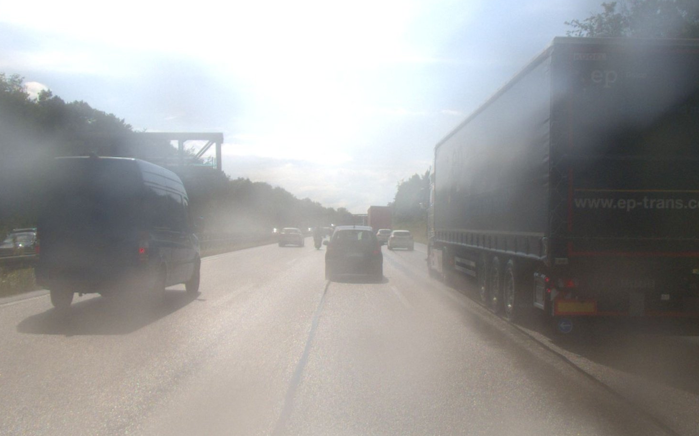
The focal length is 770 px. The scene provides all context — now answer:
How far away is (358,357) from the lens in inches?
374

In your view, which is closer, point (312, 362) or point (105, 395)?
point (105, 395)

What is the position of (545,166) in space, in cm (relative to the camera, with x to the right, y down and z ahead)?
(269, -68, 1059)

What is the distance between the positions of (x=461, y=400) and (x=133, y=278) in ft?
23.9

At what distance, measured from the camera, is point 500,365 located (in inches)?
352

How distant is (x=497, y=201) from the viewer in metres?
14.3

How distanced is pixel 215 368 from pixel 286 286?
12.2 m

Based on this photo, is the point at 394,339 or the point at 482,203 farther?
the point at 482,203

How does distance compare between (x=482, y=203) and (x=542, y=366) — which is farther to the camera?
(x=482, y=203)

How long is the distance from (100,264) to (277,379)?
5.63 metres

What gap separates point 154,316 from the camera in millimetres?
13046

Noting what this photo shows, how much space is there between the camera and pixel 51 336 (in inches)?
432

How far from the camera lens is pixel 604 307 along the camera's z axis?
9.95 metres

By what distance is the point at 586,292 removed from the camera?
9.96m

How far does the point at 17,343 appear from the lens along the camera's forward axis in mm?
10266

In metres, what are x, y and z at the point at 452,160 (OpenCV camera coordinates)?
(2.75, -1.46, 20.60)

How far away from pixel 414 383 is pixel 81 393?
125 inches

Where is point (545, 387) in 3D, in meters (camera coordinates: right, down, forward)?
(1.97, 1.63, 7.75)

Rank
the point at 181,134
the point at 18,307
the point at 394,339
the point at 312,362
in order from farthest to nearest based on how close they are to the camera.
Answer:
the point at 181,134 → the point at 18,307 → the point at 394,339 → the point at 312,362

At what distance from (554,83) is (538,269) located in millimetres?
2339

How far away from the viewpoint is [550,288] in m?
10.2

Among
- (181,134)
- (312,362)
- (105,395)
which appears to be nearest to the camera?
(105,395)

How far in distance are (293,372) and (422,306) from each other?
8042mm
